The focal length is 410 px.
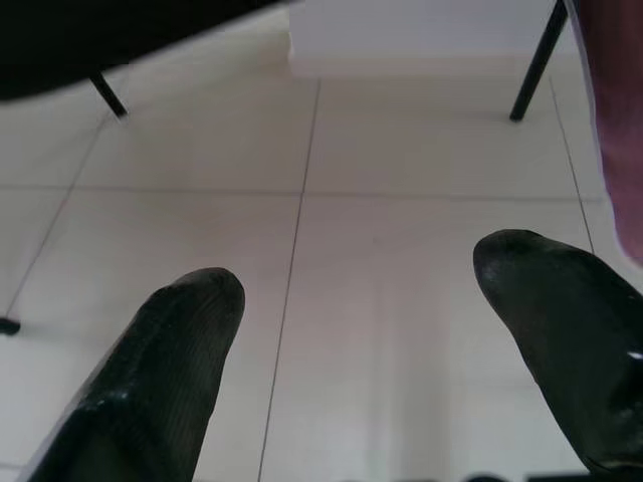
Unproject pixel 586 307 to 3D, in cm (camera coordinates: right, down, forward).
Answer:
(4.2, 1.1, 6.5)

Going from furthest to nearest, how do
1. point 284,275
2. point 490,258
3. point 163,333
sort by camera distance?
point 284,275 → point 490,258 → point 163,333

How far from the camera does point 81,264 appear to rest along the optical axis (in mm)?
808

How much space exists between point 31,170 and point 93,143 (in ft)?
0.476

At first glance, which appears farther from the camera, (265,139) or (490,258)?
(265,139)

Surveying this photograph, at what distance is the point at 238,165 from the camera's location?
890 millimetres

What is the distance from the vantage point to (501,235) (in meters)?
0.097

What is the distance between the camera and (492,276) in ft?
0.310

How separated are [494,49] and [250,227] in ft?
2.178

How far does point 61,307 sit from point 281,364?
452mm

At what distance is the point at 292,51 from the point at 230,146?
0.314 meters

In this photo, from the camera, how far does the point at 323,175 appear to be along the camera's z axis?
85.3 cm

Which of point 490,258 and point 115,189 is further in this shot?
point 115,189

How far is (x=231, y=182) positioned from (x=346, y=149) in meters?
0.256

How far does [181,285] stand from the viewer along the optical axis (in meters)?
0.081

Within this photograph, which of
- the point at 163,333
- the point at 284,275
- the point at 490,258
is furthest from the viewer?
the point at 284,275

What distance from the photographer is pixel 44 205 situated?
874mm

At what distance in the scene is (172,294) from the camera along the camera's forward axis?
77mm

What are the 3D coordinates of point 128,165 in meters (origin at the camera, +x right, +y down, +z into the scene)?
(-0.436, -0.160, 0.914)

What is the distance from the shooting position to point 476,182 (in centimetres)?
82.6

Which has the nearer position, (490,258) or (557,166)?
(490,258)

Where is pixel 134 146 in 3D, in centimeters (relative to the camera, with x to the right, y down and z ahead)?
(-43.6, -21.0, 94.3)

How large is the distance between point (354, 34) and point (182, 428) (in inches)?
38.98
